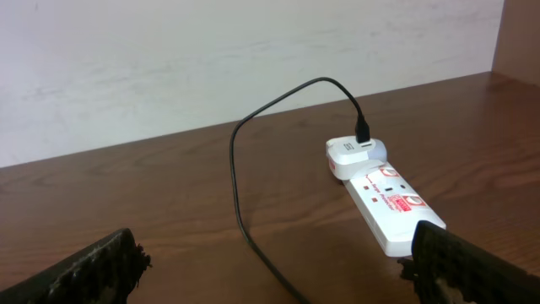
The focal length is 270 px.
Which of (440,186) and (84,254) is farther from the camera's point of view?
(440,186)

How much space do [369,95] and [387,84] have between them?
4.9cm

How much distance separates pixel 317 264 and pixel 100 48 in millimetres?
541

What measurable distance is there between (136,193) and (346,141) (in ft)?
1.109

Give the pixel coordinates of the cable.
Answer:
(234, 170)

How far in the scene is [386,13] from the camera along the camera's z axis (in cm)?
55.4

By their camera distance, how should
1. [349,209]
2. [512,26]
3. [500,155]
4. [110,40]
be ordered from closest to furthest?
[349,209], [500,155], [110,40], [512,26]

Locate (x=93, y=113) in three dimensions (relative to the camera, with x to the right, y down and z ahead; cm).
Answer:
(-37.2, -7.9, 58.0)

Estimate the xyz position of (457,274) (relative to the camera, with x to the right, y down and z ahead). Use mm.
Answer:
(51, 33, 73)

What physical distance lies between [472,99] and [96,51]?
2.433 ft

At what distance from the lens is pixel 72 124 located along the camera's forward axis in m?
0.587

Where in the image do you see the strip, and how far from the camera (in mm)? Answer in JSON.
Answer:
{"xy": [384, 198], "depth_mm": 308}

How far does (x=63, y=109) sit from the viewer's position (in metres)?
0.568

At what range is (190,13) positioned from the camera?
20.11 inches

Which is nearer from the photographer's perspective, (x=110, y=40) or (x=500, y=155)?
(x=500, y=155)

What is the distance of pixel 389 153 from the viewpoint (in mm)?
428

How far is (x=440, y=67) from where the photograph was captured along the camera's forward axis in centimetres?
62.6

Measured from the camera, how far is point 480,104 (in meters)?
0.512

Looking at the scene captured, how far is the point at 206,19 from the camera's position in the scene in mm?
518
